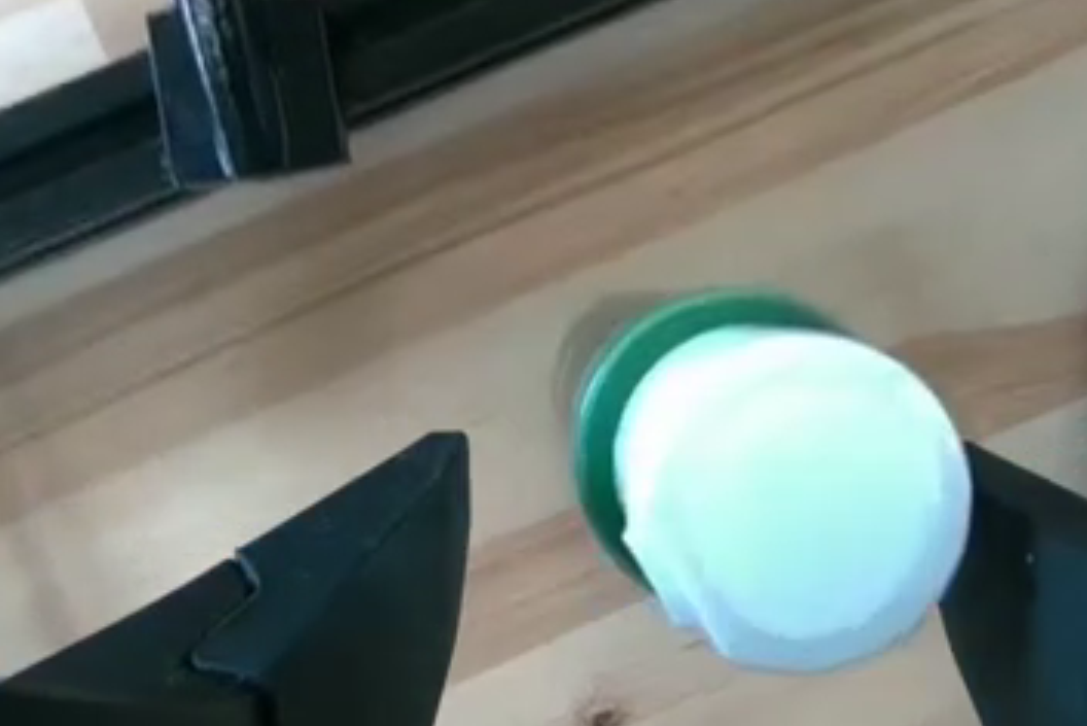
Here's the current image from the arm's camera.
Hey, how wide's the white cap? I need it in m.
0.026 m
